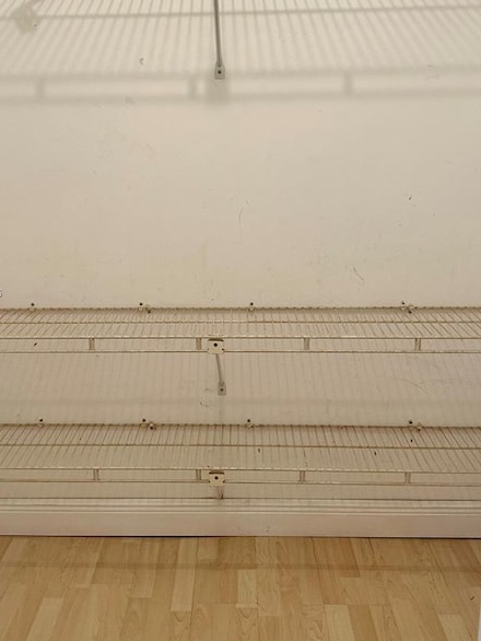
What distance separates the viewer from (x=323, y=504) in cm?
228

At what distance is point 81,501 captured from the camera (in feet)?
7.55

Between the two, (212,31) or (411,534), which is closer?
(212,31)

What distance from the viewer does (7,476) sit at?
7.53 ft

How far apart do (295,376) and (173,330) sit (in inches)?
17.0

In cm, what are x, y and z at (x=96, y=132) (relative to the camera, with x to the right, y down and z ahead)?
(-44, -57, 201)

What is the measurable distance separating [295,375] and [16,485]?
3.37 ft

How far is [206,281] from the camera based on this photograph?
214 cm

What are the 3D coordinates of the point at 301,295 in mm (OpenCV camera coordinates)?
(193, -80, 2153)

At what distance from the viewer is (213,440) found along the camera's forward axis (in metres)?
2.26

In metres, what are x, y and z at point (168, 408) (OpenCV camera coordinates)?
(-0.24, 0.29, 2.25)

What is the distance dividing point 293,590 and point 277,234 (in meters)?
1.07

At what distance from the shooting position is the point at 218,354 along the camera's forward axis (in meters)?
2.12

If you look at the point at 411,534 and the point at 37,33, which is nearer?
the point at 37,33

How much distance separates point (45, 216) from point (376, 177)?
1036 millimetres

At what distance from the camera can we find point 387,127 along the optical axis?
201cm

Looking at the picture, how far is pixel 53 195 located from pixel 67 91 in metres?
0.32

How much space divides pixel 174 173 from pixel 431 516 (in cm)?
140

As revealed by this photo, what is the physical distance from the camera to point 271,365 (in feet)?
7.30

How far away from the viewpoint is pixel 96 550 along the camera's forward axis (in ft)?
7.30
